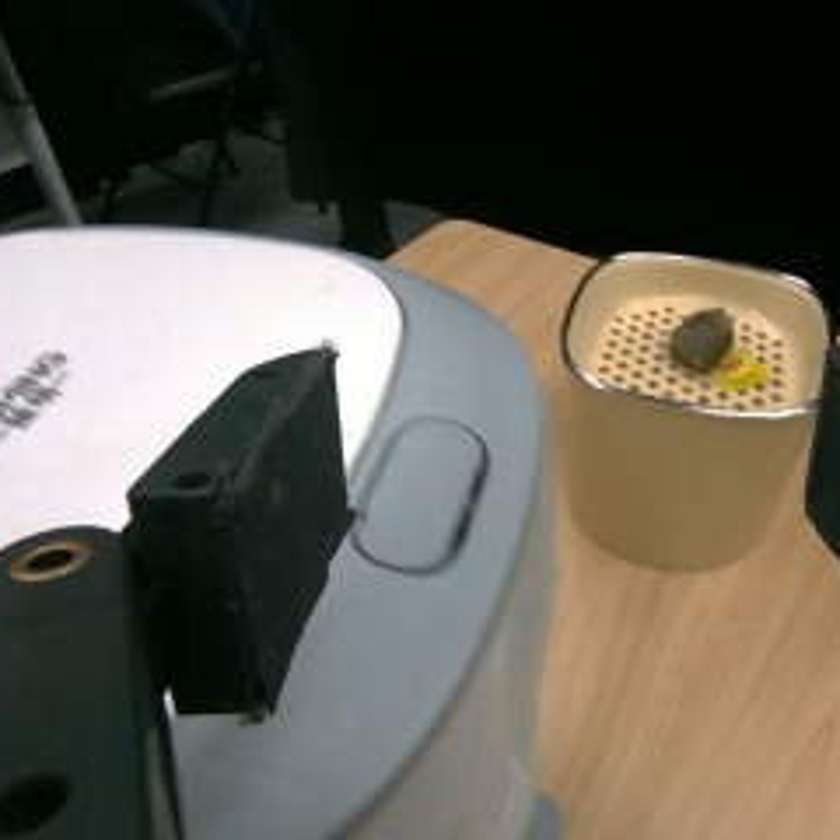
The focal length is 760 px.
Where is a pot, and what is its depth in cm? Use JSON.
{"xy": [680, 474], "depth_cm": 39.1}
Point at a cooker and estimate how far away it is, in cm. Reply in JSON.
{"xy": [50, 404], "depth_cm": 17.0}
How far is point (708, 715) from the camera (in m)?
0.381
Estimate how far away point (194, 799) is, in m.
0.112
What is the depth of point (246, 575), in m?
0.075
